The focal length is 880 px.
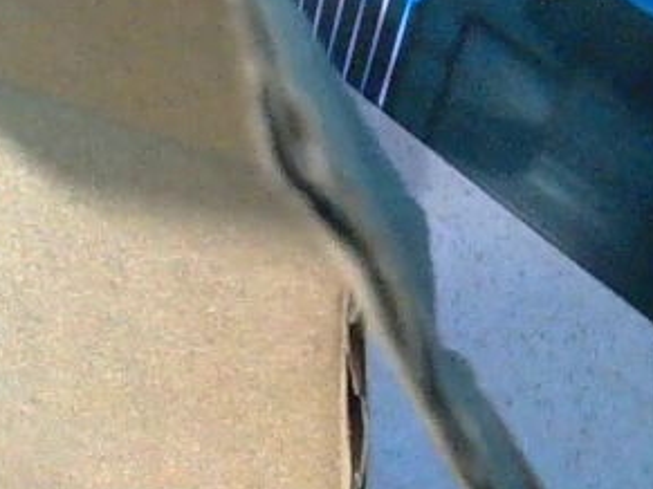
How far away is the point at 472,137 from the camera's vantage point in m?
0.528

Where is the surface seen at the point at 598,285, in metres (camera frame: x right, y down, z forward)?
(0.150, 0.023, 0.482)

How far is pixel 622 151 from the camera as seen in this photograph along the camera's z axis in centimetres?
45.3

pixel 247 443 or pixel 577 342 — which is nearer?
pixel 247 443

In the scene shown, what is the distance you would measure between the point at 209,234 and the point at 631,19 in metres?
0.388

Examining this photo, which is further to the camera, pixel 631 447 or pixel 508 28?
pixel 508 28

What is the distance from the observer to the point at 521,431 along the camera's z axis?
0.393 metres

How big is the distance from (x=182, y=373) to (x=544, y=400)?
0.330 m

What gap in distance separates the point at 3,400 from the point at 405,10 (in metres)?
0.444

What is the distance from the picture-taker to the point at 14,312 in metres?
0.125

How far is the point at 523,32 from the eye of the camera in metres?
0.478

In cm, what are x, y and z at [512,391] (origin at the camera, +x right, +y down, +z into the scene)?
(8.8, 7.0, 41.1)

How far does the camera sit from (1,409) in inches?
5.69

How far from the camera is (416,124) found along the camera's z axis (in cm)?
56.1

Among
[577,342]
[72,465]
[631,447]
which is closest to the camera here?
[72,465]

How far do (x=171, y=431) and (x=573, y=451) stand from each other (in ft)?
1.020

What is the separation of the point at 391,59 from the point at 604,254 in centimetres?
18.5

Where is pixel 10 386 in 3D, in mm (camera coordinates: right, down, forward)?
(-50, 22, 138)

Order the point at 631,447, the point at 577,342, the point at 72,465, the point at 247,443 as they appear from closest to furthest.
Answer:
the point at 247,443, the point at 72,465, the point at 631,447, the point at 577,342

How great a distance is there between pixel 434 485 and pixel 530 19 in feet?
0.841

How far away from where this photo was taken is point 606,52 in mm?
444

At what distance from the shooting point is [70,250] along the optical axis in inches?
4.31

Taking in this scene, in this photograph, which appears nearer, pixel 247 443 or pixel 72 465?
pixel 247 443
